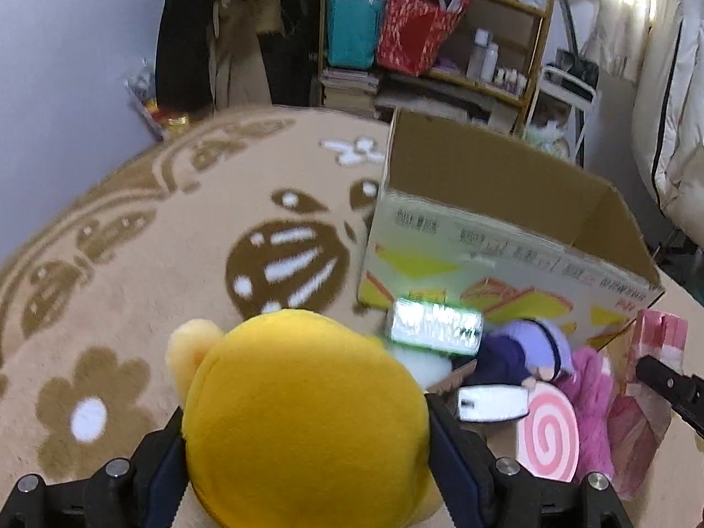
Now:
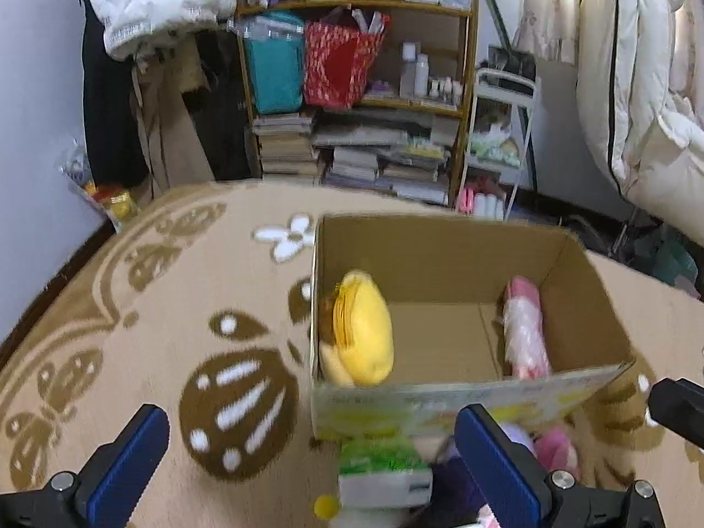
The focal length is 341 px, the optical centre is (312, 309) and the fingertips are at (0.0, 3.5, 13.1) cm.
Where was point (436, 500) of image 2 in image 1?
[481, 362]
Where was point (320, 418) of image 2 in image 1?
[375, 257]
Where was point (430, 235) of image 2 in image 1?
[493, 152]
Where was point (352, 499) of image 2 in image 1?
[399, 331]
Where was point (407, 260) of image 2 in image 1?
[468, 168]
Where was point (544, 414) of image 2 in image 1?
[576, 333]
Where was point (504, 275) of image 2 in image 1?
[551, 206]
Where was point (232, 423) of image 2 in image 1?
[279, 278]
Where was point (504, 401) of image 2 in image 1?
[544, 283]
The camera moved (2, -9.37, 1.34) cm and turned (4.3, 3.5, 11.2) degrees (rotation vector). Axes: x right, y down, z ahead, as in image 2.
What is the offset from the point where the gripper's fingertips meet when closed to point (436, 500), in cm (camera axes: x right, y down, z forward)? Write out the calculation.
In image 1: (481, 362)
Lens distortion: too large to triangulate
Estimated depth ≈ 18.0 cm
Right of the camera ≈ 7.8 cm
Down from the camera ≈ 12.1 cm
Offset = (right, down, depth) - fingertips = (7.8, 12.1, 18.0) - (0.0, 3.5, 13.1) = (7.8, 8.6, 4.9) cm
Between the fingers? no
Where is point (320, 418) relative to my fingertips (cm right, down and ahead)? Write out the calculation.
In image 1: (375, 257)
Lens distortion: small
Without the rotation = (375, 257) rotated by (-4.3, -3.5, -11.2) degrees = (345, 274)
Disparity in y = 274 - 418 = -144 px
Pixels from centre = 274 - 309 = -35 px
Depth = (focal length × move down - pixels from centre × move ahead) / disparity = (341 × (-9.37) - (-35) × 1.34) / (-144) = (-3195.17 - (-46.9)) / (-144) = -3148.27 / (-144) = 21.9 cm
Right of the camera ≈ 0.5 cm
Down from the camera ≈ 7.3 cm
Offset = (right, down, depth) - fingertips = (0.5, 7.3, 21.9) - (0.0, 3.5, 13.1) = (0.5, 3.8, 8.8) cm
Between the fingers? no
